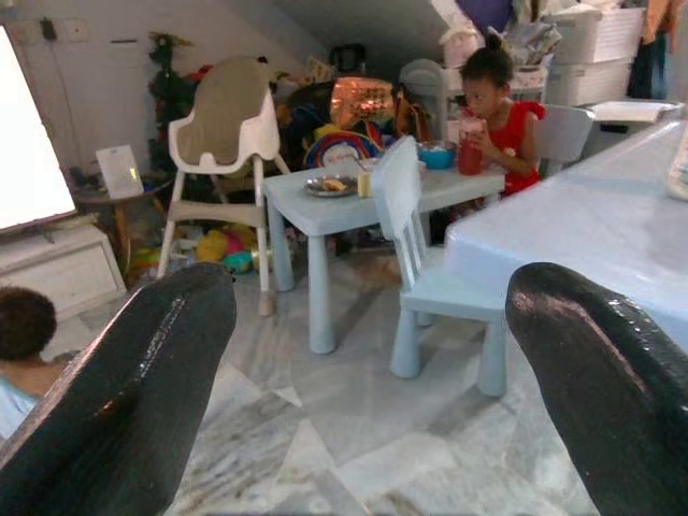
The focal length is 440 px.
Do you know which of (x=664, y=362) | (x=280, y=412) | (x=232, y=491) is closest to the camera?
(x=664, y=362)

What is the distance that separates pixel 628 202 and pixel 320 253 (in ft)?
2.790

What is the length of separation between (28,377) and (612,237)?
1.128m

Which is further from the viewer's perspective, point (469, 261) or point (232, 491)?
point (232, 491)

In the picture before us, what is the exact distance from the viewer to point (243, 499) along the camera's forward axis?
3.214 feet

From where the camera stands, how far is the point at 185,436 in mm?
76

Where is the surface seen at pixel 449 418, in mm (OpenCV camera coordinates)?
(271, 427, 1155)

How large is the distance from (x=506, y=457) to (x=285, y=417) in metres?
0.566

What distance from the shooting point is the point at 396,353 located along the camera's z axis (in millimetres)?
1271

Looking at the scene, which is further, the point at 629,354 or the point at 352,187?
the point at 352,187

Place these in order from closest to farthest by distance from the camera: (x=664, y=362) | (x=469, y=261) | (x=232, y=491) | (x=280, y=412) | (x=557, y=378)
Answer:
(x=664, y=362)
(x=557, y=378)
(x=469, y=261)
(x=232, y=491)
(x=280, y=412)

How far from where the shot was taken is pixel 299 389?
1267 mm

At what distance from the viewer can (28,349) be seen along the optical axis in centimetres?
94.8

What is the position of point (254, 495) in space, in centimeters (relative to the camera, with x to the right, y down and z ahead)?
(-20.9, 53.9, 98.9)

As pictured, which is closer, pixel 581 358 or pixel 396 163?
pixel 581 358

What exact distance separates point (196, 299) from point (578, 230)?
420 mm

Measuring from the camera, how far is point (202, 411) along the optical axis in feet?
0.280

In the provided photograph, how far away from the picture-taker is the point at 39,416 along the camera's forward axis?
0.057m

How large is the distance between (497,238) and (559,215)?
0.307ft

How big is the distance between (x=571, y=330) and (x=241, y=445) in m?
1.170

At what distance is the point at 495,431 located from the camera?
1.111 metres

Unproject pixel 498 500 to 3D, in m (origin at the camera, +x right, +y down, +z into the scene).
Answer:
(0.329, 0.531, 0.951)

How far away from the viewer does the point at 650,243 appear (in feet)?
1.266
